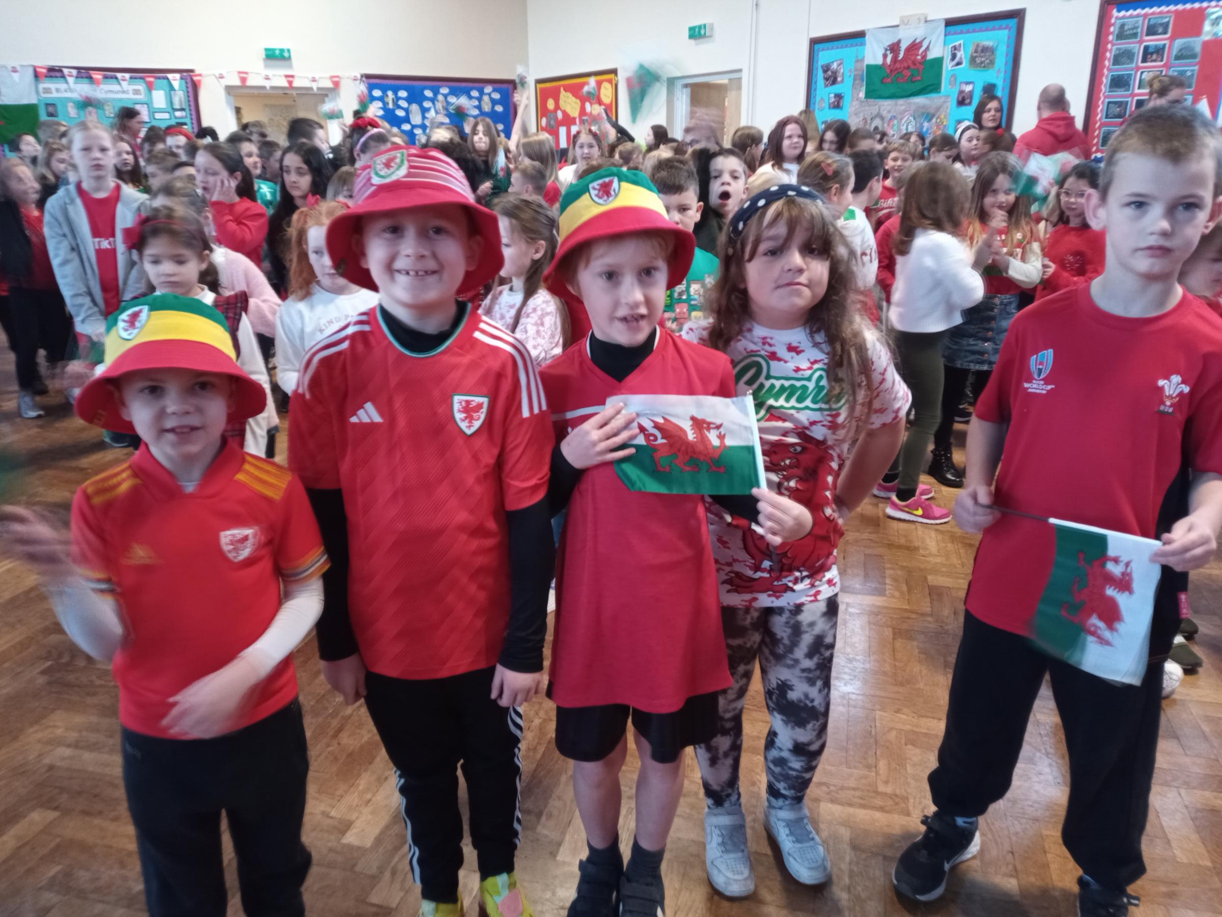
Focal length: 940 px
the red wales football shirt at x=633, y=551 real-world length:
0.6 meters
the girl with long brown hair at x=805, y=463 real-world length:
1.2 meters
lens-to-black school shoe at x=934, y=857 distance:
1.8 meters
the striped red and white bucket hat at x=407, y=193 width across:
0.2 meters
